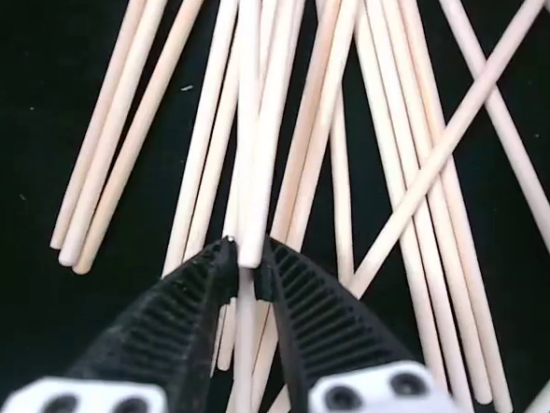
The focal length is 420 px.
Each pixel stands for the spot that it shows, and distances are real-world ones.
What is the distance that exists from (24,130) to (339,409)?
0.137 meters

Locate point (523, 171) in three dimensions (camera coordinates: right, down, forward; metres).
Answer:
(0.083, -0.012, 0.142)

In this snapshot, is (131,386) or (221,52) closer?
(131,386)

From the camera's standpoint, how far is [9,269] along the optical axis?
152 millimetres

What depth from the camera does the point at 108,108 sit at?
0.474ft

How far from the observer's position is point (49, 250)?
15.0 cm

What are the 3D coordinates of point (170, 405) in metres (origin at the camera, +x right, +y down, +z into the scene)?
(-0.018, 0.035, 0.076)

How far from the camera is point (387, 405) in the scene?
2.92 inches

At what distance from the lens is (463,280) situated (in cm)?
14.5

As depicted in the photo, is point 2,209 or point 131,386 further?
point 2,209

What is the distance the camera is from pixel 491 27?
5.59 inches

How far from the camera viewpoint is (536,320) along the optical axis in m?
0.147

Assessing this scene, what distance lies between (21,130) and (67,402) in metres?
0.109

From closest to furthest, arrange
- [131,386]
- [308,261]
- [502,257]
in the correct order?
[131,386] → [308,261] → [502,257]

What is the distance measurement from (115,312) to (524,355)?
0.143 m

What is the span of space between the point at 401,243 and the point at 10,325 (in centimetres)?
14.1

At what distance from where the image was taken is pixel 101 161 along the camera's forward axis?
0.472 ft
